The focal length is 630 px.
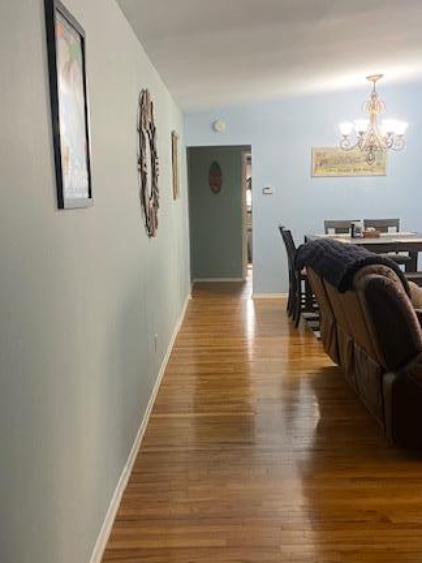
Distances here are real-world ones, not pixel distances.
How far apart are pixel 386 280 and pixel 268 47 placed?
7.59ft

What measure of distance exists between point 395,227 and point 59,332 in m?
6.06

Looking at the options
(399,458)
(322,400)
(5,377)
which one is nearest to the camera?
(5,377)

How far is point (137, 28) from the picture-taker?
12.1 ft

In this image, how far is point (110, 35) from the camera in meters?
2.97

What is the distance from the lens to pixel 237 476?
2966 millimetres

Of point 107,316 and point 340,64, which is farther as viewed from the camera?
point 340,64

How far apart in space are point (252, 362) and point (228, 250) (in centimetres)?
489

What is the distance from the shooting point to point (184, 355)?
530 centimetres

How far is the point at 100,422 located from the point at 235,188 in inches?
294

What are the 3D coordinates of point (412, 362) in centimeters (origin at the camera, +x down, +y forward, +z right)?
(40, 299, 98)

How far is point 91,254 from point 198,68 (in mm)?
3136

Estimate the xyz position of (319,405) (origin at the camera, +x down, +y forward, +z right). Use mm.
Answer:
(793, 3925, 694)

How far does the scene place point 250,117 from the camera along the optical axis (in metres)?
7.94

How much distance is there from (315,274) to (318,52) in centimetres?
184

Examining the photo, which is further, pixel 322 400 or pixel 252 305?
pixel 252 305

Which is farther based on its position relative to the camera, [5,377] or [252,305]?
[252,305]

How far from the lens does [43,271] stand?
5.72 ft

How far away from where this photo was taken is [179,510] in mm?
2658

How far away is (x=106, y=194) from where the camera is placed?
9.04ft

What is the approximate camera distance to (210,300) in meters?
8.04

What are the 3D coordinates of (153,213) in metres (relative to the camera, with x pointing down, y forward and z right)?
(-0.46, 4.32, -0.39)

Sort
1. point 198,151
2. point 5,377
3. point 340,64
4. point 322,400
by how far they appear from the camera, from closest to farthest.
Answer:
1. point 5,377
2. point 322,400
3. point 340,64
4. point 198,151
